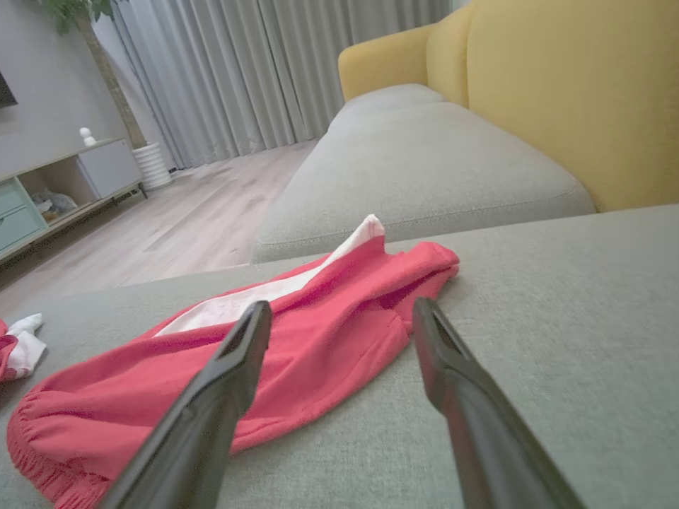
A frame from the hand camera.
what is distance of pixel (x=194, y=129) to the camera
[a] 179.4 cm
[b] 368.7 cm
[b]
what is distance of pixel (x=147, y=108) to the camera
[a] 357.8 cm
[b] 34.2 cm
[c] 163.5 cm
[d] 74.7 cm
[a]
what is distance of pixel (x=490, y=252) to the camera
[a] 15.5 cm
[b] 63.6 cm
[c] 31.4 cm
[c]
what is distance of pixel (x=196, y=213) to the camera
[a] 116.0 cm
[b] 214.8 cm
[b]
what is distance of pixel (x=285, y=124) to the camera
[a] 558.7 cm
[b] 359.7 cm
[b]
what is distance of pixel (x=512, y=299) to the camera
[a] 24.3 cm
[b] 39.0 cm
[a]
